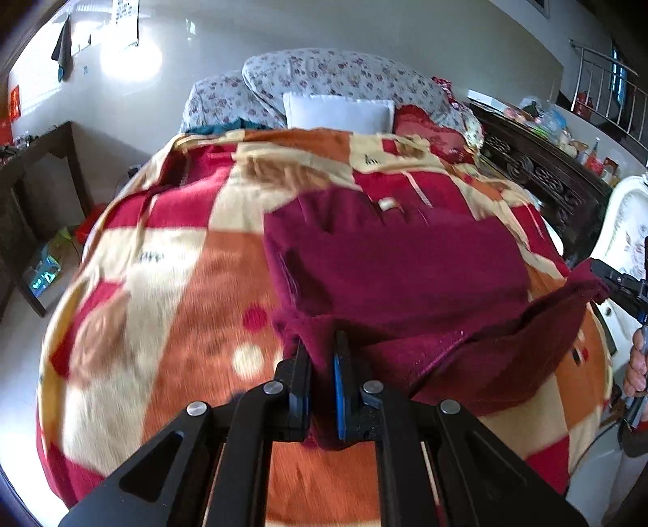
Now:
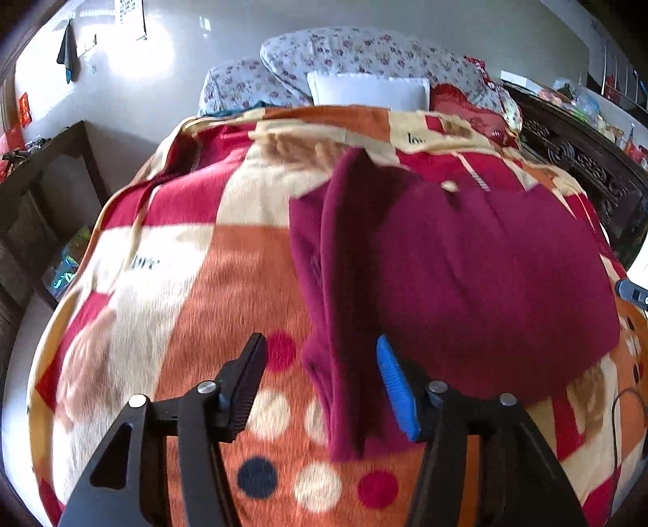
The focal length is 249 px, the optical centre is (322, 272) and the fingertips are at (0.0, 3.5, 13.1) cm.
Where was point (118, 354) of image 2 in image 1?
[133, 323]
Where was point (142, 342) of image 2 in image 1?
[154, 314]
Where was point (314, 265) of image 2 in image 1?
[281, 260]
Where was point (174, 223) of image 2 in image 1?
[173, 227]
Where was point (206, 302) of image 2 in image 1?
[203, 285]
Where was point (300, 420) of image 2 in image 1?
[270, 363]
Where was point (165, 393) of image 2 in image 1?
[172, 350]
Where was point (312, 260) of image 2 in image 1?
[280, 257]
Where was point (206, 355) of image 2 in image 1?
[203, 321]
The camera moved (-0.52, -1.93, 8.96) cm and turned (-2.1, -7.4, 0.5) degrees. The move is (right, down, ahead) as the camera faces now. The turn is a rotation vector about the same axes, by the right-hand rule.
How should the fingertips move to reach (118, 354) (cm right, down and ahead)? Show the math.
Same point in image 1: (133, 323)
Lens distortion: too large to triangulate
Depth ≈ 15.0 cm
Right of the camera ≈ -17.4 cm
Down from the camera ≈ 7.0 cm
From the fingertips = (right, down, depth) - fingertips = (-17.4, 7.0, 15.0) - (0.0, 3.5, 13.1) = (-17.4, 3.5, 1.9) cm
Between the fingers? no
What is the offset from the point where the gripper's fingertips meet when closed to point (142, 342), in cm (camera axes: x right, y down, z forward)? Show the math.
Same point in image 1: (154, 314)
Lens distortion: too large to triangulate
Depth ≈ 16.2 cm
Right of the camera ≈ -15.0 cm
Down from the camera ≈ 5.9 cm
From the fingertips = (right, down, depth) - fingertips = (-15.0, 5.9, 16.2) - (0.0, 3.5, 13.1) = (-15.0, 2.4, 3.1) cm
Between the fingers? no
